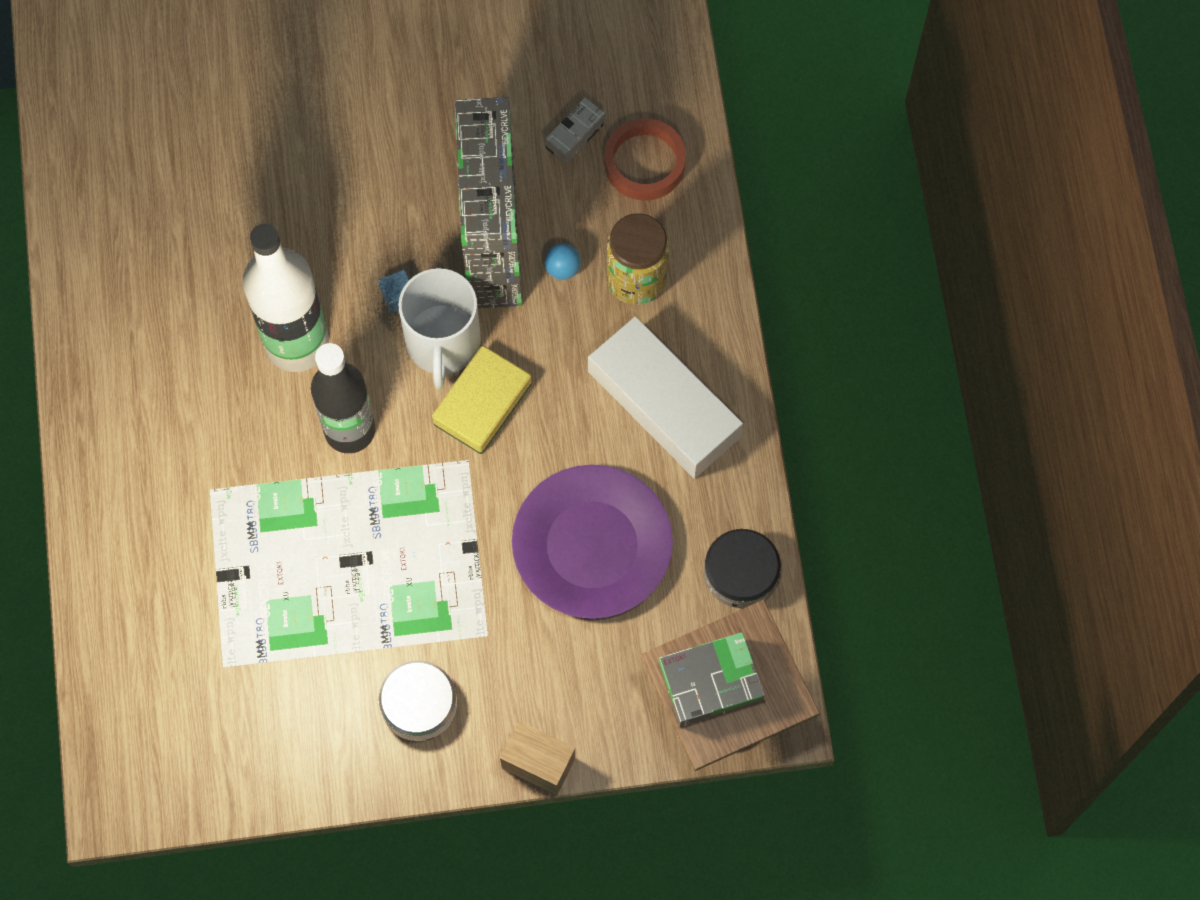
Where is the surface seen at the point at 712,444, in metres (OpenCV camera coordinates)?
(0.127, -0.006, 2.845)

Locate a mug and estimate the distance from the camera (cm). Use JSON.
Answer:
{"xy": [440, 322], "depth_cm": 294.3}

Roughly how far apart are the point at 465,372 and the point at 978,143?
823 mm

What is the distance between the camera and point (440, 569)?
284.9 centimetres

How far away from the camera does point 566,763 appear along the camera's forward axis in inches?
107.13

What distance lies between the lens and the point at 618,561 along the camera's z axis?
2848 mm

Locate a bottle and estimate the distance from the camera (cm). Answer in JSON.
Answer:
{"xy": [342, 402], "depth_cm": 275.2}

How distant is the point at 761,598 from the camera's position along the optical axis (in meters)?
2.812

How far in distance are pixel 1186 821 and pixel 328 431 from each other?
1.356 m

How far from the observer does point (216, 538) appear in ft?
9.385

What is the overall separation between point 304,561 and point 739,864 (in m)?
0.877

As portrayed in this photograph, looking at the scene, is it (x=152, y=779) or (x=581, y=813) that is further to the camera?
(x=581, y=813)

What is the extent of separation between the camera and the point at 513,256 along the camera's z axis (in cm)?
281.6

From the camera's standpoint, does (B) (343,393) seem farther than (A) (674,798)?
No

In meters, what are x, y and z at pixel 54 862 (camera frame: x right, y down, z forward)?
(-0.737, 0.558, 3.406)

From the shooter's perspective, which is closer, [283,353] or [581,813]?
[283,353]

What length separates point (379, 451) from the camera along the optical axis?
2895 mm

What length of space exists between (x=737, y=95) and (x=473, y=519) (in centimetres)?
115.6

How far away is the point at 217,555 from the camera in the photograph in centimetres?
285.4
